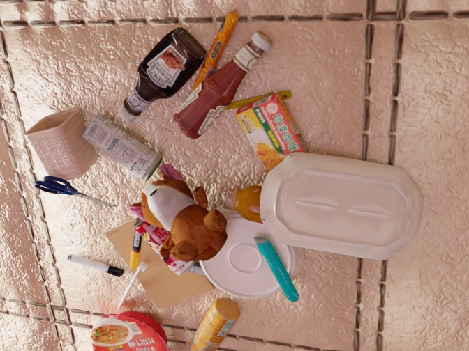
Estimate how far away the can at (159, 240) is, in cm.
125.6
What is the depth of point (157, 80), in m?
1.083
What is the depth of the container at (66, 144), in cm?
121.9
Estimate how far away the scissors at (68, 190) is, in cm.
126.0
